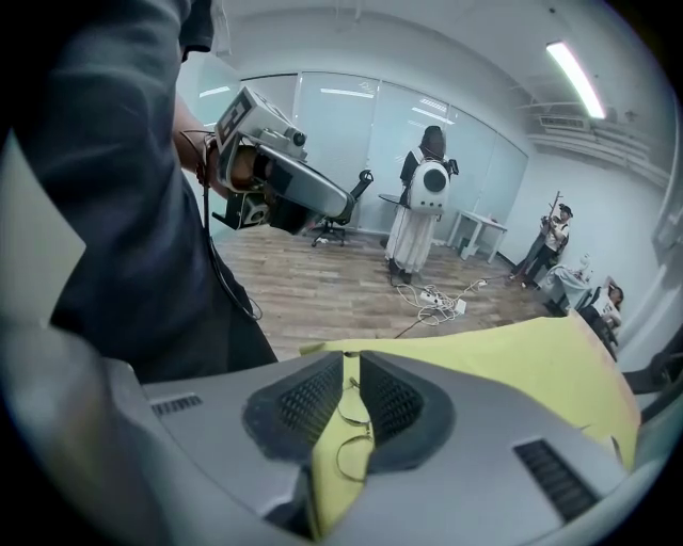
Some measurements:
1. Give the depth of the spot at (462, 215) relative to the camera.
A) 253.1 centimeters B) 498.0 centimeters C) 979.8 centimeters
A
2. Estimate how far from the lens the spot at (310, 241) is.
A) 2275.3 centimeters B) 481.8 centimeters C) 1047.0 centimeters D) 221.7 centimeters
D
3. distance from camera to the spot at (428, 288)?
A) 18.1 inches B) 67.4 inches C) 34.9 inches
B
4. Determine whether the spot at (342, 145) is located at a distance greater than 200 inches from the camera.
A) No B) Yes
A
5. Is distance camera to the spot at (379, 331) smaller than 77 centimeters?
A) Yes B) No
B
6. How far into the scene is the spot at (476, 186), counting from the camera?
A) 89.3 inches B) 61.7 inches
A
